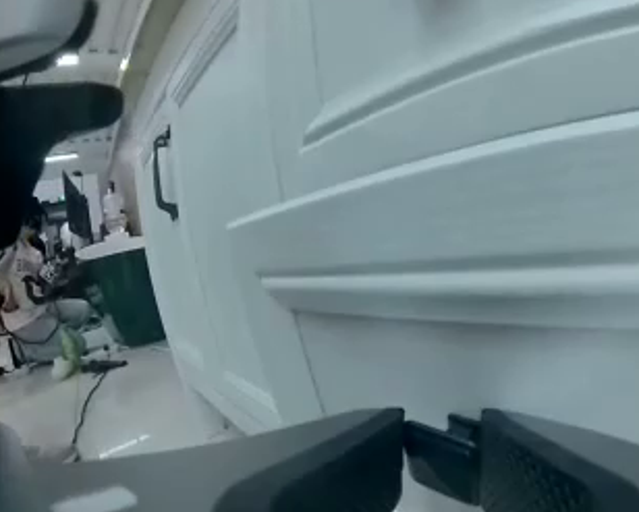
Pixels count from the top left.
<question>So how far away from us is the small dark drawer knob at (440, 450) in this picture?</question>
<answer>102 mm</answer>
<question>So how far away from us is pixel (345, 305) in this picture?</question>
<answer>177 mm</answer>
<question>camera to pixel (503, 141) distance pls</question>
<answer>89 mm</answer>
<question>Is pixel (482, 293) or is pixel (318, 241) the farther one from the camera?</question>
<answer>pixel (318, 241)</answer>
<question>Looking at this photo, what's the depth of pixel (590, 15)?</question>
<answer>58 mm</answer>
